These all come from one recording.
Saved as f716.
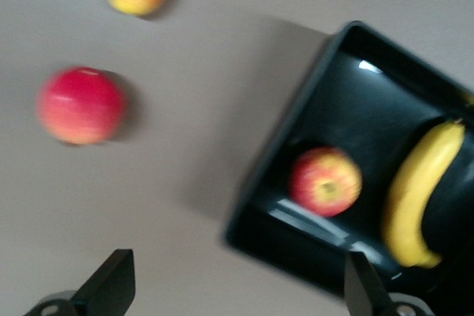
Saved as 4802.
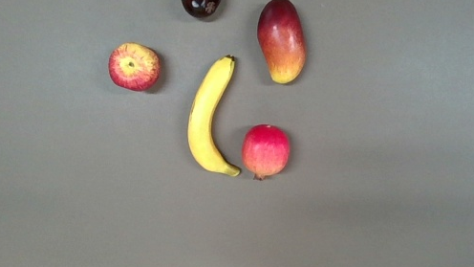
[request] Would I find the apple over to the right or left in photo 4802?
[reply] Left.
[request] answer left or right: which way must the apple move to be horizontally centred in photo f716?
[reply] Left.
